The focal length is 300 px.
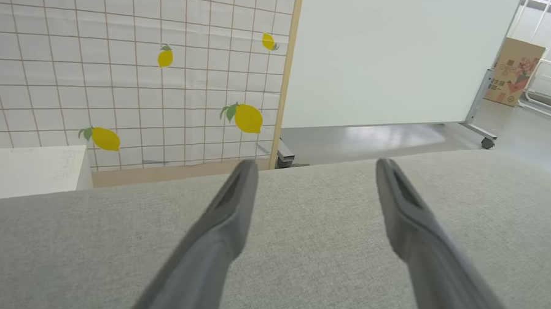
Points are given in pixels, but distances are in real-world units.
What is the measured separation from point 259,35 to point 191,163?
364 millimetres

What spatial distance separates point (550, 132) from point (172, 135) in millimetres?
2270

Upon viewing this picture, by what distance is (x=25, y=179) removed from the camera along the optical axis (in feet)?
1.889

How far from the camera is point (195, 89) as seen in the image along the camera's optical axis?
2.331 feet

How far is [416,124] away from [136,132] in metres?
1.133

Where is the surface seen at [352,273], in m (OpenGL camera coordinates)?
(0.055, -0.086, -0.218)

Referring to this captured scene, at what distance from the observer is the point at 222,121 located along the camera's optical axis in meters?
0.774

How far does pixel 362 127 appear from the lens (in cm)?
132.9

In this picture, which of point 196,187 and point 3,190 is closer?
point 196,187

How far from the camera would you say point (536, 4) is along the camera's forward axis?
2.417 m

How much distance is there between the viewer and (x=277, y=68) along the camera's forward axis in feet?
2.471

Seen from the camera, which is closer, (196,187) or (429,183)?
(196,187)

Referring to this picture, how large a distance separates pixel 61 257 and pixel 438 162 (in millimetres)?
441

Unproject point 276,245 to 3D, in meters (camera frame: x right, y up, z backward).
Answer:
(0.000, -0.069, -0.234)

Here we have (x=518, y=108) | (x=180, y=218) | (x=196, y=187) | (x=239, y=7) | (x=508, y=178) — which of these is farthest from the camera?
(x=518, y=108)

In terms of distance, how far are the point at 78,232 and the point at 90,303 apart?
0.066 m

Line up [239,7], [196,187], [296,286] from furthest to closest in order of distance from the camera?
1. [239,7]
2. [196,187]
3. [296,286]

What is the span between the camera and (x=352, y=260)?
0.229 metres

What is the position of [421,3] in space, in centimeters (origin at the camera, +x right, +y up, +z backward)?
(50.9, 53.1, -100.4)

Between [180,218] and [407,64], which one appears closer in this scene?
[180,218]

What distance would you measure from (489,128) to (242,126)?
157.7 cm

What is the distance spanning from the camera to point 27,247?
0.208 meters

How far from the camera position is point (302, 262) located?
8.73 inches
